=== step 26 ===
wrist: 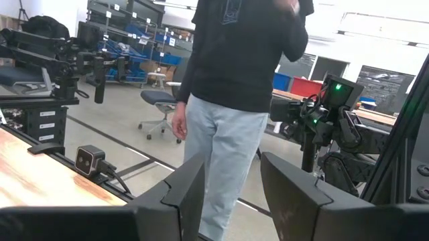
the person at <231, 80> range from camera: 82 cm.
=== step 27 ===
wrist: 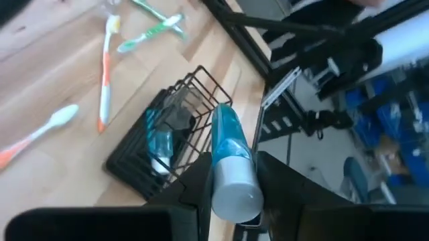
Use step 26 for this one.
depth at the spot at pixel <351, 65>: 412 cm.
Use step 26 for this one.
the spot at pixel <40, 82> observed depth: 215 cm.
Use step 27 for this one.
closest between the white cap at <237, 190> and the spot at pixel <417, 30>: The white cap at <237, 190>.
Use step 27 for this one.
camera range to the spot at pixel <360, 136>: 496 cm.
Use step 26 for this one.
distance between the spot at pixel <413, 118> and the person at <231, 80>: 66 cm.
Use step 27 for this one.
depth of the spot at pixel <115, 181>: 27 cm.
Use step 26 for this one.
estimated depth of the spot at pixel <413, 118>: 19 cm.
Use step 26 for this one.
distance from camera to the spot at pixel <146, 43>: 533 cm.
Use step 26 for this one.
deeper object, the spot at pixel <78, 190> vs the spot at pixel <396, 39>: The spot at pixel <396, 39>.
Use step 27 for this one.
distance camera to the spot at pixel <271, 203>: 8 cm.
